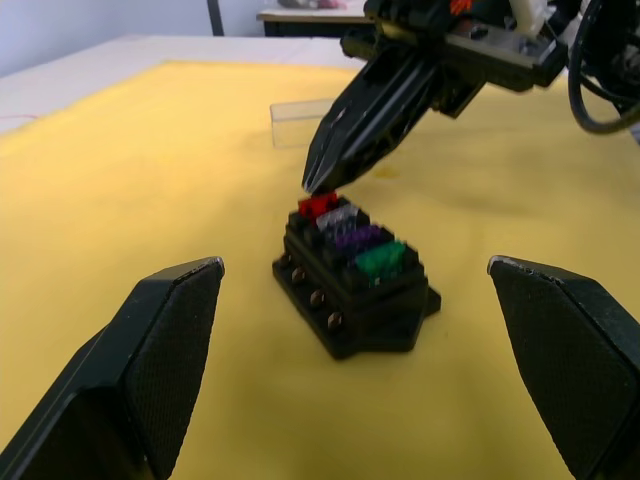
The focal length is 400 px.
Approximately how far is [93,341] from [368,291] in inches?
3.84

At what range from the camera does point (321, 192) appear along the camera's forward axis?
0.18 metres

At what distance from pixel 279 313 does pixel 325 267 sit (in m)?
0.03

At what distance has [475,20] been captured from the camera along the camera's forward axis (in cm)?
16.4

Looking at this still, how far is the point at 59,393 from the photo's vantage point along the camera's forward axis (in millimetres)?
55

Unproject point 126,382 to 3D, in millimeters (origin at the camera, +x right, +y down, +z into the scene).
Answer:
(-28, 21, 57)

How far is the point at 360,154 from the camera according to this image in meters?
0.17

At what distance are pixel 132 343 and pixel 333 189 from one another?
0.13m

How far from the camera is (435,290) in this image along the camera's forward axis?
167 mm

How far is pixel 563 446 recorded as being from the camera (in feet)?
0.23

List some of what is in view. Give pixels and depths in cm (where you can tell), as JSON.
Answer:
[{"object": "clear cover", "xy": [300, 121]}, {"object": "fuse box", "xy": [351, 290], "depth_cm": 14.4}]

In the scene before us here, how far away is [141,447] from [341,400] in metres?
0.09

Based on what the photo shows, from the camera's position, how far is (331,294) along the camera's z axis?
0.16 meters

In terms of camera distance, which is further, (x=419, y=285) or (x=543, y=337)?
(x=419, y=285)

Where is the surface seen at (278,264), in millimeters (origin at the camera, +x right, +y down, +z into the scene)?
(-20, 12, 188)

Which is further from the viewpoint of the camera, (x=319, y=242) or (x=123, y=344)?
(x=319, y=242)

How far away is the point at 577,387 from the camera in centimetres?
6.7
